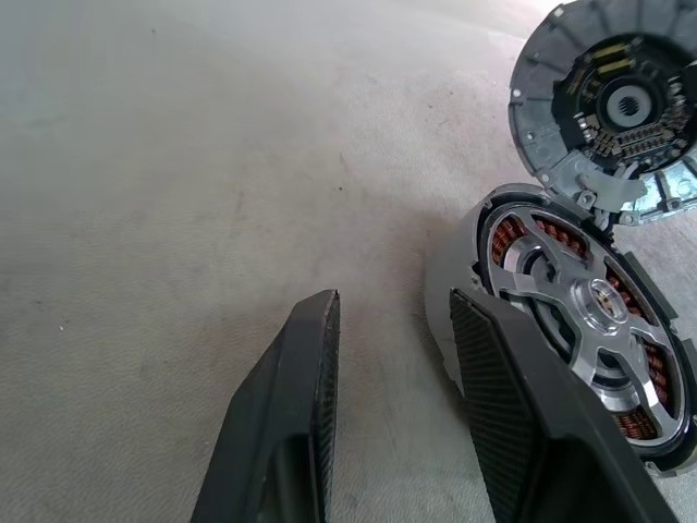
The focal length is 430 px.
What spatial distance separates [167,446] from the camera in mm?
86

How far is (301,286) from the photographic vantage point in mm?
122

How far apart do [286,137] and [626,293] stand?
0.426 feet

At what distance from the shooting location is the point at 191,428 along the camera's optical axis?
8.9 cm

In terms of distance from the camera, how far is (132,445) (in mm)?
84

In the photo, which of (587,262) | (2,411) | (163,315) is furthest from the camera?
(587,262)

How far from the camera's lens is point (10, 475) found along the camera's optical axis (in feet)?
0.245

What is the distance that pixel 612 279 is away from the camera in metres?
0.146

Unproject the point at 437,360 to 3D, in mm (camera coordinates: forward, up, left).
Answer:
(123, -28, -25)

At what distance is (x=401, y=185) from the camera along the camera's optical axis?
0.546ft

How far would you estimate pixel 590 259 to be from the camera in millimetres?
143

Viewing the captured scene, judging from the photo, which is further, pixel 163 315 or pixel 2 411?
pixel 163 315

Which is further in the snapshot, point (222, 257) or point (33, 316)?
point (222, 257)

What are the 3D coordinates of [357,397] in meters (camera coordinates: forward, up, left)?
(0.105, -0.033, -0.002)

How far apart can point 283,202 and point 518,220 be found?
0.077 m

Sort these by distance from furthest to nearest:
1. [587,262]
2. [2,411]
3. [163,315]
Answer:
[587,262] > [163,315] > [2,411]

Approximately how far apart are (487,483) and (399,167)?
122 millimetres

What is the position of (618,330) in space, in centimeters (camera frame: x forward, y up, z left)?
(12.4, -2.0, -7.8)

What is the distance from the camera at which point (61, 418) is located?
82 mm

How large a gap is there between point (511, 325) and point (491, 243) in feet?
0.188

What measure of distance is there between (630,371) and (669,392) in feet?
0.066

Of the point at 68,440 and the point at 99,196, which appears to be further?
the point at 99,196

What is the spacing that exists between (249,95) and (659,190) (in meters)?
0.144
